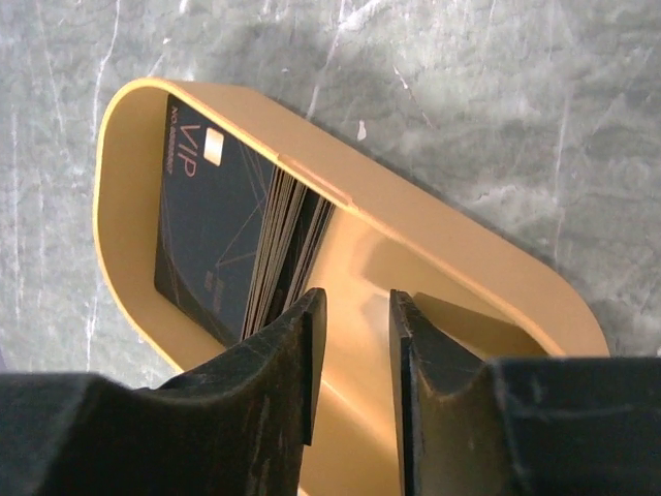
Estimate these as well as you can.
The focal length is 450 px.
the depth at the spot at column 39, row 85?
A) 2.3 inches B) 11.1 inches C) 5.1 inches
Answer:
B)
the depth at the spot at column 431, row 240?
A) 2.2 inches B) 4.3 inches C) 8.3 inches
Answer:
B)
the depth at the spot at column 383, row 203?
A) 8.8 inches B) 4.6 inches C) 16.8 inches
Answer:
B)
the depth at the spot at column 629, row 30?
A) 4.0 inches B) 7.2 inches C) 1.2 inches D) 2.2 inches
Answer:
A)
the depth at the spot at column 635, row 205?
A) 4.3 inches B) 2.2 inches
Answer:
A)
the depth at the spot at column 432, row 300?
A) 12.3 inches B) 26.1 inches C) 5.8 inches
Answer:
C)
